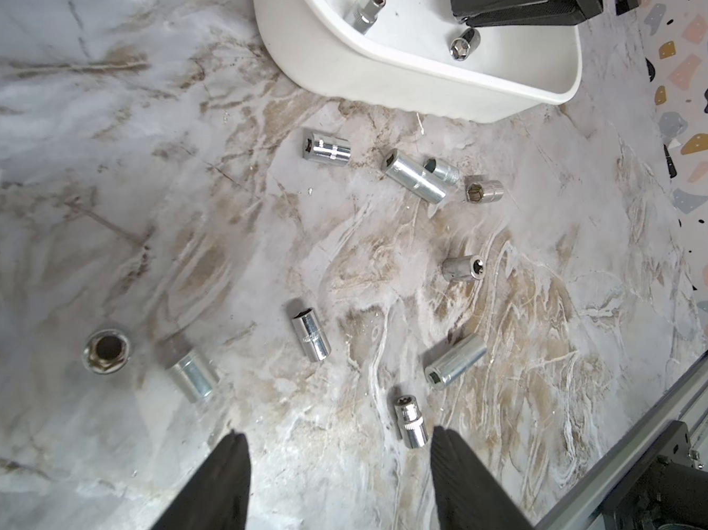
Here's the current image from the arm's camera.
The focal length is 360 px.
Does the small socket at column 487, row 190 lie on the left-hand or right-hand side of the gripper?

That's right.

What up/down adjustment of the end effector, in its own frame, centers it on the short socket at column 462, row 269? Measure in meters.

The up/down offset of the short socket at column 462, row 269 from the tool axis, in the tool frame, is 0.035m down.

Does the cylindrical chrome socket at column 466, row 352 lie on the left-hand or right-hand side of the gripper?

That's right.

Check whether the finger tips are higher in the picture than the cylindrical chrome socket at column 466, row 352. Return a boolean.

False.

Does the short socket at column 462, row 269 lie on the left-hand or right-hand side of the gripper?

That's right.

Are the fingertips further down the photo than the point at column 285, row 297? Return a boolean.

True.

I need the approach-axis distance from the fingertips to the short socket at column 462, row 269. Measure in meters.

Looks like 0.150m.

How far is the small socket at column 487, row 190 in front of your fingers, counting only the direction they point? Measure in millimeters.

About 201mm.

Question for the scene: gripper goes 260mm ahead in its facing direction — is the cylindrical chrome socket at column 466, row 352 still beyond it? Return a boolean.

false

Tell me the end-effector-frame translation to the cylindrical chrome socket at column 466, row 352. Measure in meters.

Move the gripper 0.084m right, 0.081m down and 0.124m forward.

